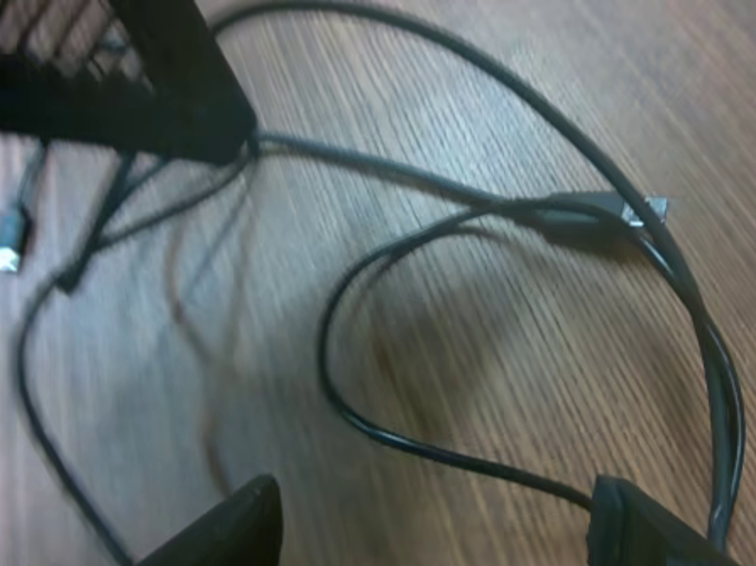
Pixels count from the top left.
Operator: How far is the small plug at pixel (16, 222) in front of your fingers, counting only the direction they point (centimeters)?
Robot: 13.6 cm
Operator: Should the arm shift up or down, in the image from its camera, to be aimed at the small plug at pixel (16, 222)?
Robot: up
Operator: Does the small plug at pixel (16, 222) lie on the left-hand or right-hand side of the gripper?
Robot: left
